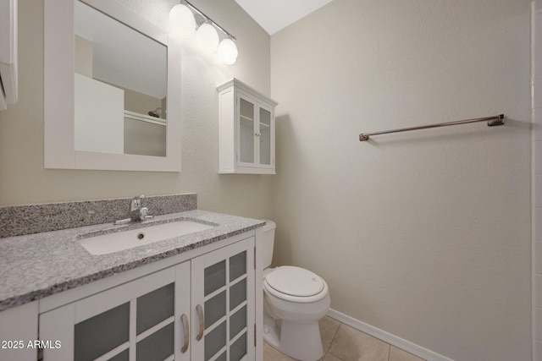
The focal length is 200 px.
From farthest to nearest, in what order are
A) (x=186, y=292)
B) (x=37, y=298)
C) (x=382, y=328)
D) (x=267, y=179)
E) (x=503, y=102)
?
(x=267, y=179)
(x=382, y=328)
(x=503, y=102)
(x=186, y=292)
(x=37, y=298)

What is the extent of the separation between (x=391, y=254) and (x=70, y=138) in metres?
1.79

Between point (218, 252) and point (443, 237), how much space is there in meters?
1.25

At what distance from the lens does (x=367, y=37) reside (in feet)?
4.47

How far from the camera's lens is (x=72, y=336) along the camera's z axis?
1.41 ft

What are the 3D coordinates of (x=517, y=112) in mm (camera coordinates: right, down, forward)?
(1196, -328, 963)

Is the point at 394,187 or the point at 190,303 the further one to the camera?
the point at 394,187

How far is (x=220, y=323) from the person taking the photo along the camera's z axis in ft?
2.46

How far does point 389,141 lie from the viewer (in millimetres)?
1291

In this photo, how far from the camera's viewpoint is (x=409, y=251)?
48.6 inches

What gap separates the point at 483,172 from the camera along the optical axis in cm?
104

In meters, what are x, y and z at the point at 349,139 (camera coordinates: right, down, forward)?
(0.57, -0.30, 1.44)

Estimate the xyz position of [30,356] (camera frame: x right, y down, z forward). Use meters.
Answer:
(-0.45, 0.33, 0.37)

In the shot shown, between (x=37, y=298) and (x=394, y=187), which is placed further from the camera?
(x=394, y=187)

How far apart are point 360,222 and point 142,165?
1390 millimetres

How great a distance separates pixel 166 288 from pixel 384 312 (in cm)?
140

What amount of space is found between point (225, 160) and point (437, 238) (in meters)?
1.37

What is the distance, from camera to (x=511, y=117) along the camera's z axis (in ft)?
3.20

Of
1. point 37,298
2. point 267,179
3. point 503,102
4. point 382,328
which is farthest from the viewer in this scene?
point 267,179

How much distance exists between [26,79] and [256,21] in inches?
63.2

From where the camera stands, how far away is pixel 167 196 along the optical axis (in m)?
1.09

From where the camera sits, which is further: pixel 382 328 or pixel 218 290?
pixel 382 328

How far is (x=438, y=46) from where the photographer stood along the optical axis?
3.75 ft
